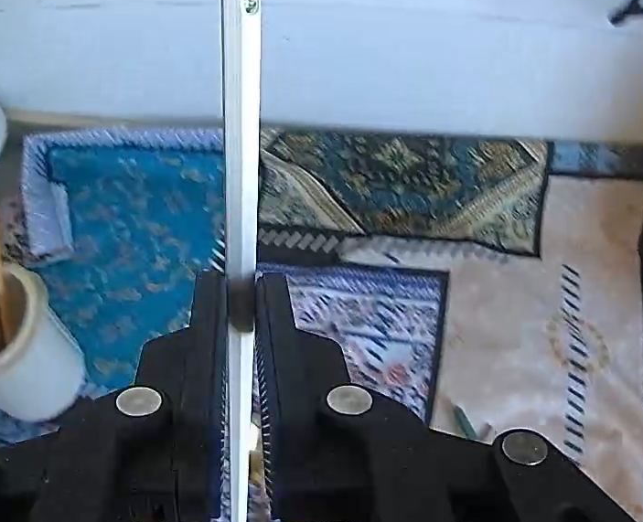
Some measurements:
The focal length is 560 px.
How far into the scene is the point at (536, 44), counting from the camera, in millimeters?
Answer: That's 344 millimeters.
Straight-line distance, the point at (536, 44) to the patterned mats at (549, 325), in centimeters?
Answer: I'd say 19.7 centimeters.
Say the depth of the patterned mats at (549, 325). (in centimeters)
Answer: Looks like 39.2 centimeters.
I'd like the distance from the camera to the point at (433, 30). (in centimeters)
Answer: About 35.6 centimeters from the camera.
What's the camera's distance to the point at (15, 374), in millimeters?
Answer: Roughly 323 millimeters from the viewpoint.
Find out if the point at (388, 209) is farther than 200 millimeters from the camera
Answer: Yes.
